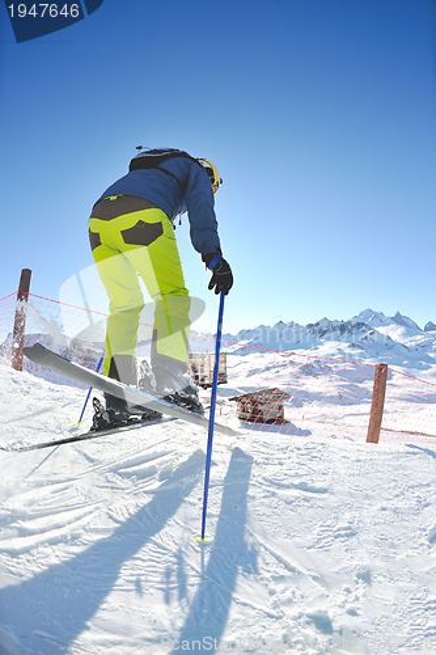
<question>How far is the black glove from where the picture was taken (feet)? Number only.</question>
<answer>6.0</answer>
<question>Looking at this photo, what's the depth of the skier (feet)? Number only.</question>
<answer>6.2</answer>
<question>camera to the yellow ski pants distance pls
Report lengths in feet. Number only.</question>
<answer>6.6</answer>
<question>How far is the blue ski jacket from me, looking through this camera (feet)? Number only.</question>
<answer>6.6</answer>
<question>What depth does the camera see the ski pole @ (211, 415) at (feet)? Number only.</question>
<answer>5.7</answer>
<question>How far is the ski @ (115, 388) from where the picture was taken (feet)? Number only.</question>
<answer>5.8</answer>
